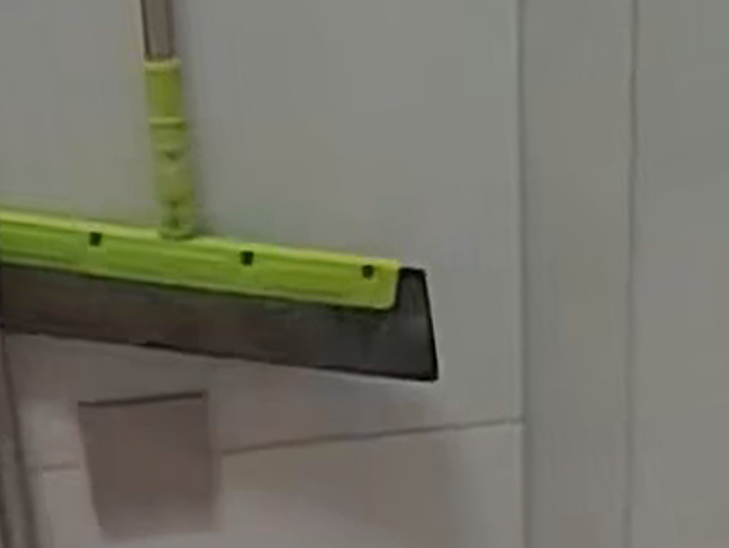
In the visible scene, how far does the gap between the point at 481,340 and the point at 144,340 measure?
219 millimetres

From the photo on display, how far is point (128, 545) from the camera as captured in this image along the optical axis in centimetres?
99.8

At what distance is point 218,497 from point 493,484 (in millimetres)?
192

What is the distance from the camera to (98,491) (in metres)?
0.98

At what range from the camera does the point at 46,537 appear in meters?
0.99

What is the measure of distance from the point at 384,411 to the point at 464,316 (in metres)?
0.09

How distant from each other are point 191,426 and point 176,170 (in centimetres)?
17.6

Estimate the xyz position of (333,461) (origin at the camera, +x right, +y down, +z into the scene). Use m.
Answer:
(-0.022, 0.126, 1.017)

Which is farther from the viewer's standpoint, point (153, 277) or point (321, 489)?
point (321, 489)

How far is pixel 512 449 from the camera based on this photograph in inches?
40.72

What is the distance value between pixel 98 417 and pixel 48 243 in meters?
0.12

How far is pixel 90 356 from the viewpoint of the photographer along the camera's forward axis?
94.1cm

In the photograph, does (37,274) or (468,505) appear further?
(468,505)

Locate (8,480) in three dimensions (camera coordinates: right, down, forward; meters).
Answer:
(-0.234, 0.136, 0.977)

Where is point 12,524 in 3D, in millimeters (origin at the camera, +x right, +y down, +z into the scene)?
(-233, 166, 985)

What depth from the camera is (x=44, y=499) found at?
984 mm

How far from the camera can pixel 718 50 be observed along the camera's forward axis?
900 mm

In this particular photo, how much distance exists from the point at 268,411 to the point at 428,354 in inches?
4.32

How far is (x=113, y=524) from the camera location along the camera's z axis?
0.99 m

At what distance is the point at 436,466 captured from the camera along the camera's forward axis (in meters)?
1.03

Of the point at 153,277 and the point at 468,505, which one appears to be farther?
the point at 468,505
